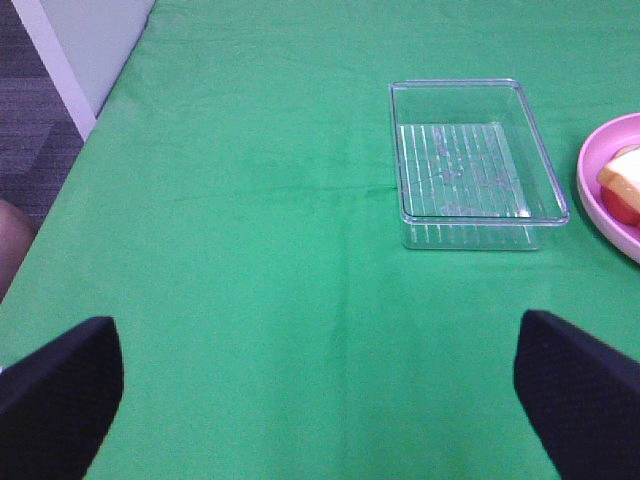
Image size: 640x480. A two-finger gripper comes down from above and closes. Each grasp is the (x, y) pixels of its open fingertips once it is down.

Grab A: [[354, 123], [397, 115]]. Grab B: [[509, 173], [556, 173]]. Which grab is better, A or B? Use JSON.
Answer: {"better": "B", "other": "finger_hits_object"}

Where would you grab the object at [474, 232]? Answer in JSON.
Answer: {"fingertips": [[503, 164], [555, 164]]}

